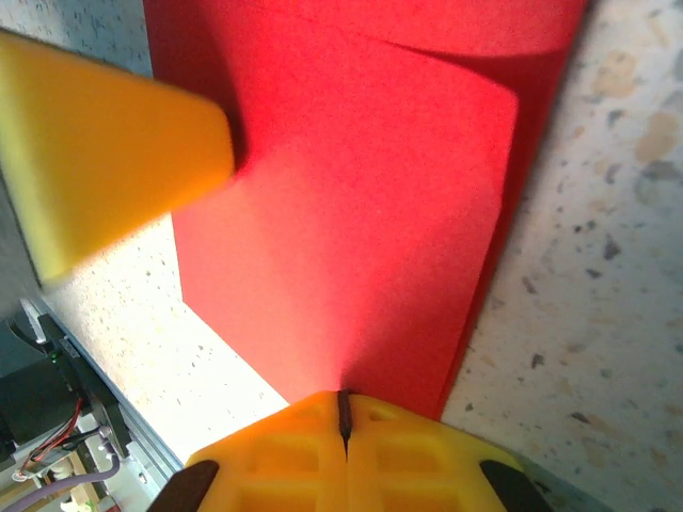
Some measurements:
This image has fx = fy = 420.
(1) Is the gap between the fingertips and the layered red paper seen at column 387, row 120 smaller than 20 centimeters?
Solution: yes
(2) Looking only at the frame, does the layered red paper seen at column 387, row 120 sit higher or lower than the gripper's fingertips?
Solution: higher
